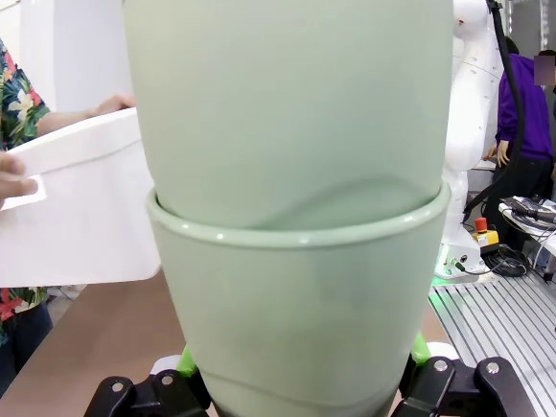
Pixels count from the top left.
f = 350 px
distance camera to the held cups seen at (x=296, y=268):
0.065 metres.
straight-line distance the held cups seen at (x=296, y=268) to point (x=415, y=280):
0.030 metres.
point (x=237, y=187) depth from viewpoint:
0.064 metres.
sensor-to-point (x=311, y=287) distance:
0.066 metres.
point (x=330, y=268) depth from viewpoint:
0.065 metres.
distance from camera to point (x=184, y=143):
0.064 metres.
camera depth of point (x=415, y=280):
0.075 metres.
